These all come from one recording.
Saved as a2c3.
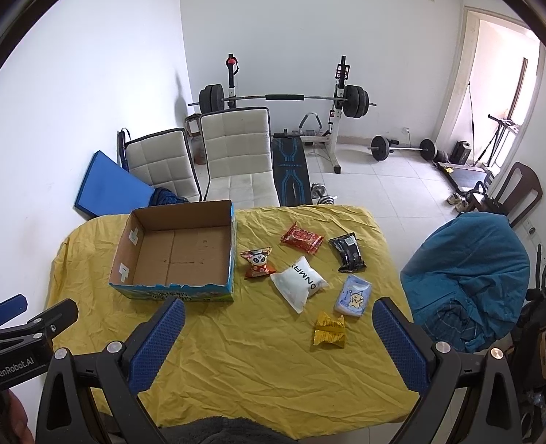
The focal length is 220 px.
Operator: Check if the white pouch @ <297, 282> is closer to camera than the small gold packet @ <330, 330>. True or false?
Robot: False.
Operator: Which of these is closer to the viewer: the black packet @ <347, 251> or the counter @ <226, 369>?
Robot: The counter.
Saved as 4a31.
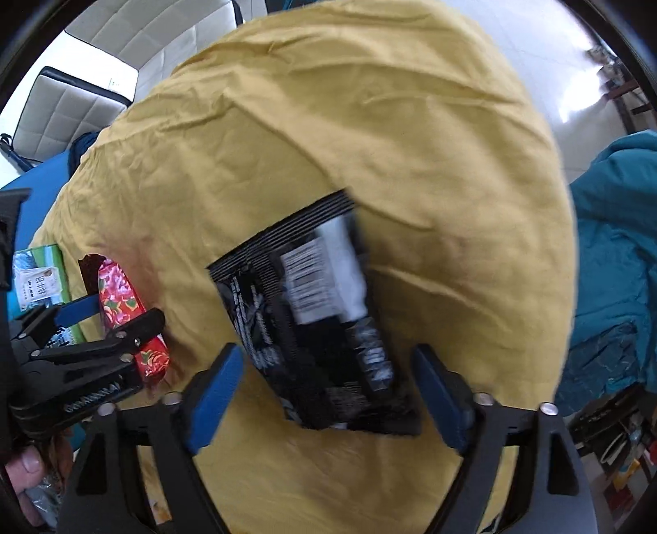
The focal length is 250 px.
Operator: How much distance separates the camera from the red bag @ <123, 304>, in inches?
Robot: I'd estimate 5.7 in.
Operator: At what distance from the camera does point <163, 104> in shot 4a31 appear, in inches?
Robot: Close to 4.8 in.
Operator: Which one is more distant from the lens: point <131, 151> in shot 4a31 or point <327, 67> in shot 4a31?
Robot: Looks like point <131, 151> in shot 4a31.
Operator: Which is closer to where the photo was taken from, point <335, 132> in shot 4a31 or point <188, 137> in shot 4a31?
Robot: Point <335, 132> in shot 4a31.
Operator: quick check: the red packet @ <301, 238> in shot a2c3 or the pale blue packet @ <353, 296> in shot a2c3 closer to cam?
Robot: Pretty sure it's the pale blue packet.
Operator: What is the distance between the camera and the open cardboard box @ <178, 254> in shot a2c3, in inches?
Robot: The camera is 24.5 in from the open cardboard box @ <178, 254> in shot a2c3.
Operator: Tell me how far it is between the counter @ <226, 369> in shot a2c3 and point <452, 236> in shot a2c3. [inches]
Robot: Close to 36.8 in.
